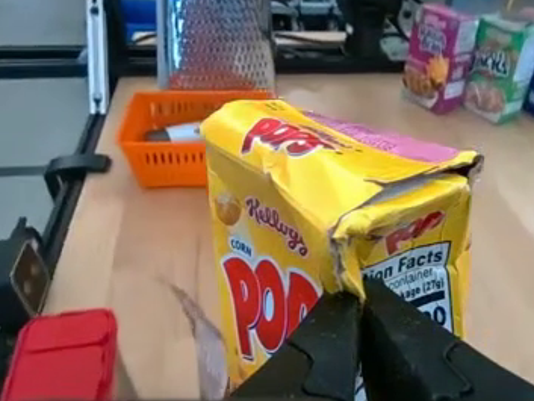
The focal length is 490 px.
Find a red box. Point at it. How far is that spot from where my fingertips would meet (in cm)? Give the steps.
Where the fingertips would meet: at (352, 299), depth ≈ 10.9 cm
Red box: at (65, 354), depth ≈ 23.7 cm
Forward = object depth - fingertip depth = 23.7 - 10.9 = 12.8 cm
Right of the fingertips ≈ -12.7 cm
Down from the fingertips ≈ 4.9 cm
Distance = √(forward² + right² + down²) = √(12.8² + (-12.7)² + 4.9²) = 18.7 cm
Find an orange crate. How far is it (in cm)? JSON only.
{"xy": [167, 162], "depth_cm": 46.0}
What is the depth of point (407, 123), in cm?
62.0
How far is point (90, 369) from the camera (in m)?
0.232
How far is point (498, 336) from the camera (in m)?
0.360
